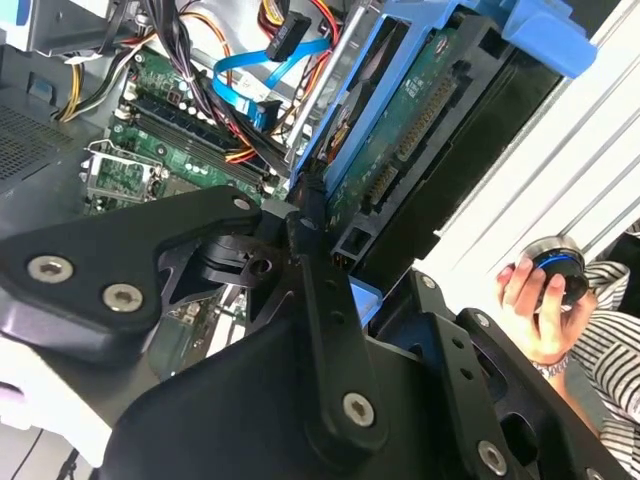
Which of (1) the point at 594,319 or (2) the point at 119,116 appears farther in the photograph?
(1) the point at 594,319

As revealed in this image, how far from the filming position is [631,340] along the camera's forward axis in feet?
2.161

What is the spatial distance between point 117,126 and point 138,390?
1.236ft

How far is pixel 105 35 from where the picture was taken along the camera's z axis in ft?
0.894

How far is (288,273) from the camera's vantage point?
3.95 inches

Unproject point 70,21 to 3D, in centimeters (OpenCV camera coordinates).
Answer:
(-15.0, -13.1, 23.8)

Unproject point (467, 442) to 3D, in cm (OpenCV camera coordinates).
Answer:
(2.5, 3.4, 6.6)

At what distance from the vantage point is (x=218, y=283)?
0.351 feet

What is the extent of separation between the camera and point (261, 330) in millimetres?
79

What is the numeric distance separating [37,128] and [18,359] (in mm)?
361

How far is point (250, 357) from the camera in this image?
0.071 m

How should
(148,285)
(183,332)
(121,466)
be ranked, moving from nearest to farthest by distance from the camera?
(121,466) < (148,285) < (183,332)

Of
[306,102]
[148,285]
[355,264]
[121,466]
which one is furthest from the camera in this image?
[306,102]

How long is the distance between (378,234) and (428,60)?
0.173 ft

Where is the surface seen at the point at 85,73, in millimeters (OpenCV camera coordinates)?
(-215, -152, 362)

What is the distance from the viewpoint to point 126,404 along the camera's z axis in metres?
0.061

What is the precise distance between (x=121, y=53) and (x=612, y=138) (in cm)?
46.9

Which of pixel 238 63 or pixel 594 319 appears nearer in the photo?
pixel 238 63

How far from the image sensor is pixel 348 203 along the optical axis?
0.128 meters

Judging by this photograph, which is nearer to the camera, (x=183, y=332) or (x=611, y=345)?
(x=183, y=332)

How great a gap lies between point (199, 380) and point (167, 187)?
0.380 metres

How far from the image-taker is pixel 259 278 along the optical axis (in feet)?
0.353

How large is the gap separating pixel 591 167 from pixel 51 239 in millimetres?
478
